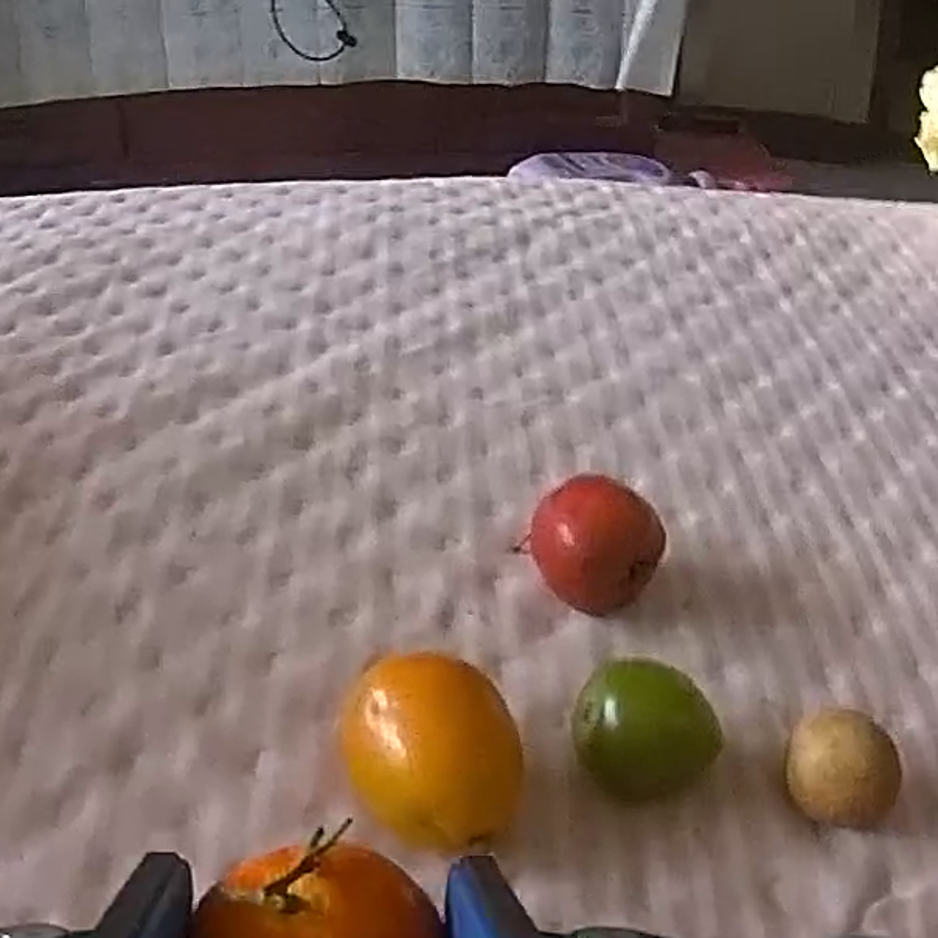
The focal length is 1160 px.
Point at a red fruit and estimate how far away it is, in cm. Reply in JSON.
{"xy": [595, 542], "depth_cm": 25.8}
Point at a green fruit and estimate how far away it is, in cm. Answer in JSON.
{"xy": [642, 729], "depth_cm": 21.6}
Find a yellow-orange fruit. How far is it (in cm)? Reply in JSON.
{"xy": [430, 747], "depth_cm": 20.6}
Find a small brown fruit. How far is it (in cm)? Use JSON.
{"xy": [842, 767], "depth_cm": 20.9}
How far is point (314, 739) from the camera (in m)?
0.241
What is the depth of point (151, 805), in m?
0.229
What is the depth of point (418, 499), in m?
0.309
